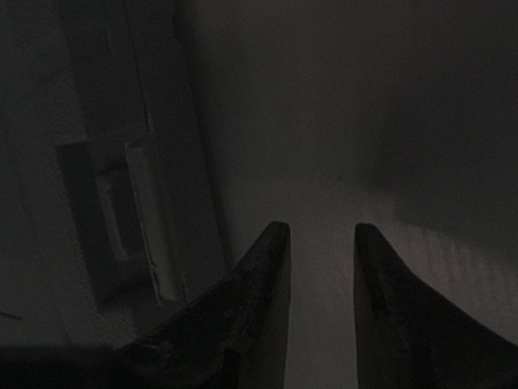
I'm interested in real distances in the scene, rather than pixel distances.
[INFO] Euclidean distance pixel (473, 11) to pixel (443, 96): 0.02 meters
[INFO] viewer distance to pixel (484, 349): 0.07 meters
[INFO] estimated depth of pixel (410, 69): 0.14 meters
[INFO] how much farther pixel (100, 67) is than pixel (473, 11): 0.03 meters
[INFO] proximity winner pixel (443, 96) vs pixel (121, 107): pixel (443, 96)
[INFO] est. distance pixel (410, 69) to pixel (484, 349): 0.08 meters
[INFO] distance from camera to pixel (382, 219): 0.16 meters
